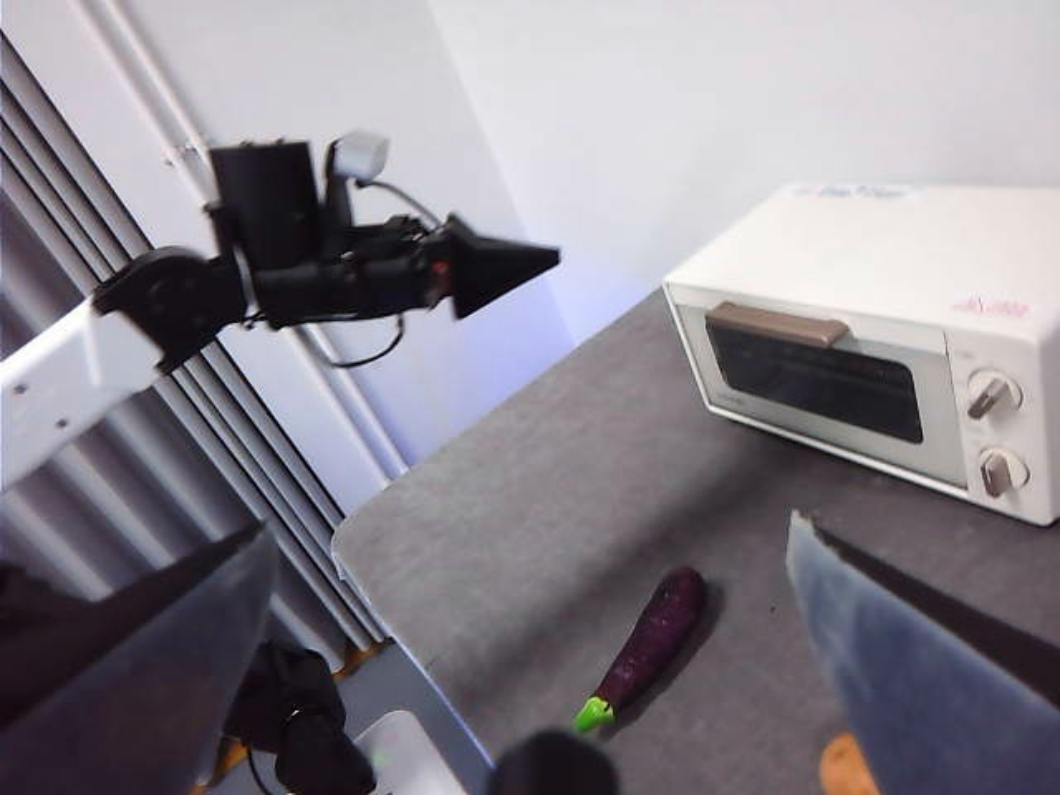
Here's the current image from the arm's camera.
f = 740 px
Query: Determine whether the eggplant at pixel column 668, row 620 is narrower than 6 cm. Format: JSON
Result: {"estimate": true}
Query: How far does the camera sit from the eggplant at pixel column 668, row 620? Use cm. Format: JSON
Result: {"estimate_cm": 62.6}
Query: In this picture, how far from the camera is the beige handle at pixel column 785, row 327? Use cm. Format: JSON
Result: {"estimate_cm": 63.1}
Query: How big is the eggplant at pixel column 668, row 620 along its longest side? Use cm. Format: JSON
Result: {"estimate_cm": 14.6}
